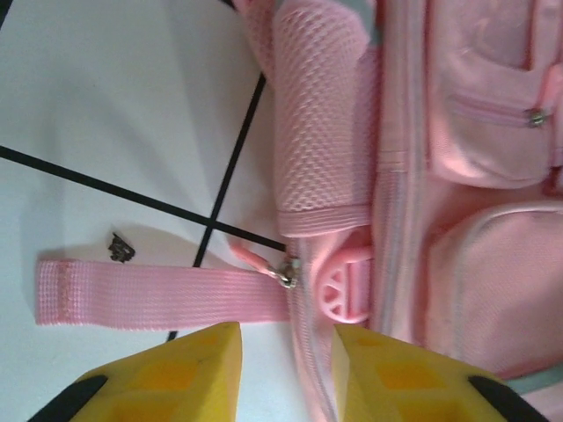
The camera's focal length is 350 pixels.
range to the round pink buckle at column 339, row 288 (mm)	150
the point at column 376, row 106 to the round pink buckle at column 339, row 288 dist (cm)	7.9
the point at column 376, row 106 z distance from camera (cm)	14.8
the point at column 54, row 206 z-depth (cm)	13.4
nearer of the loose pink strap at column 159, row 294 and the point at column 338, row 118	point at column 338, row 118
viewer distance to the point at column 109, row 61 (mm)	140
